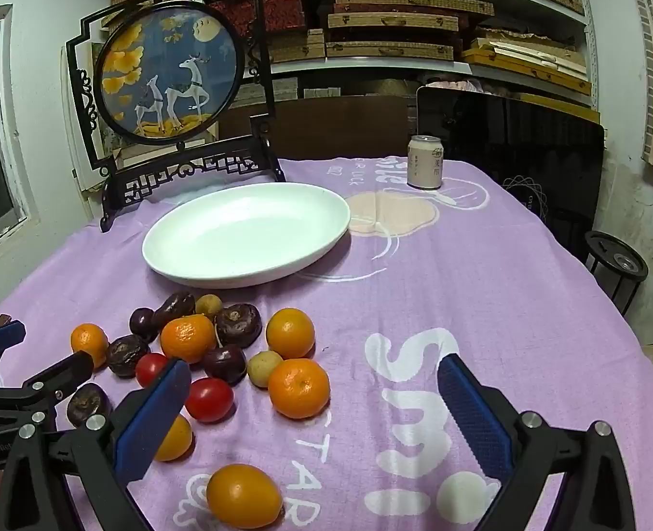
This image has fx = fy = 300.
Give the depth of the empty white plate at (248, 233) relative to the camera.

Maybe 14.7 in.

How far into the scene is the black stand at (170, 74), counting from the camera?

16.6 in or so.

Are the camera and the drink can at (425, 161) separated by more than 9.1 in? Write 1 for yes and 0 for no.

1

Which lies at the greater depth: the spot at (307, 105) or the spot at (265, 468)?

Probably the spot at (307, 105).

quick check: the spot at (421, 133) or the spot at (343, 227) closer to cam?

The spot at (343, 227) is closest.

Find the depth of the spot at (123, 197).

Its depth is about 20.4 in.

Depth to the spot at (520, 351), please.

It's about 7.4 in away.

I need the actual distance from the black stand at (170, 74) to the spot at (238, 441), not the on-screen one.

Straight line: 23.5 in.

